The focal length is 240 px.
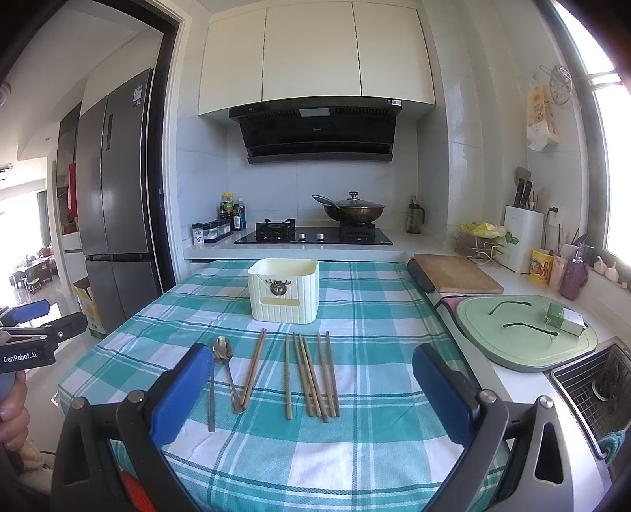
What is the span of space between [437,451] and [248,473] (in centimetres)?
25.0

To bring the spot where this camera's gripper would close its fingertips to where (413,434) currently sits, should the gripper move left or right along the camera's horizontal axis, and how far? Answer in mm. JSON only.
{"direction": "right", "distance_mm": 144}

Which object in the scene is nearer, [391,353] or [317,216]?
[391,353]

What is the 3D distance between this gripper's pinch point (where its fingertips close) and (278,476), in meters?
0.23

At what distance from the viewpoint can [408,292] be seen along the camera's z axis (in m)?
0.71

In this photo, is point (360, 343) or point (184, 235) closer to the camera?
point (360, 343)

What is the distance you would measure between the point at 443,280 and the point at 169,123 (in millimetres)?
1262

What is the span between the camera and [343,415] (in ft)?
1.04

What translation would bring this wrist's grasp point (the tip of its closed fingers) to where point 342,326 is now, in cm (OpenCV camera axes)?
(7.3, 9.2, 43.1)

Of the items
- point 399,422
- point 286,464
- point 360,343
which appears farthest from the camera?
point 360,343

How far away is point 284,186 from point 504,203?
126.4cm

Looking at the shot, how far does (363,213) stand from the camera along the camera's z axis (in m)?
1.12

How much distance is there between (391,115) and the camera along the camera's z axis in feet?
3.42

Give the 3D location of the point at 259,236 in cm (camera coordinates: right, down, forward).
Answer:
(-27.1, -18.9, 124.3)

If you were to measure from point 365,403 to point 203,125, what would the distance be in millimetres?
1480

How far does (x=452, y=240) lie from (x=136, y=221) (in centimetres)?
157.8

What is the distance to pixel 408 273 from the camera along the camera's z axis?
85.8 centimetres

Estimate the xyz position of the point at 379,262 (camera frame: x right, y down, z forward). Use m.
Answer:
(0.281, -0.041, 0.974)

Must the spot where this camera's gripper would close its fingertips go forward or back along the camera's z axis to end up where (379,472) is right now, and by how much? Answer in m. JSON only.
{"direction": "forward", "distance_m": 0.087}

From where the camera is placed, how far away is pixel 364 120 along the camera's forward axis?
1118 millimetres

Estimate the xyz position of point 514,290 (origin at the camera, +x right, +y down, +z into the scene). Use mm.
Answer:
(628, 55, 553)

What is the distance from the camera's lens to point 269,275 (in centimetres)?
54.2

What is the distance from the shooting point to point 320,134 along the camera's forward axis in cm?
121.7

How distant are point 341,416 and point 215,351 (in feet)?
0.92

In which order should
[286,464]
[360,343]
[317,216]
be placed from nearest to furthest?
[286,464] < [360,343] < [317,216]

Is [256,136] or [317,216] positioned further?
[317,216]

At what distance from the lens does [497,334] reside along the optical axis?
347 mm
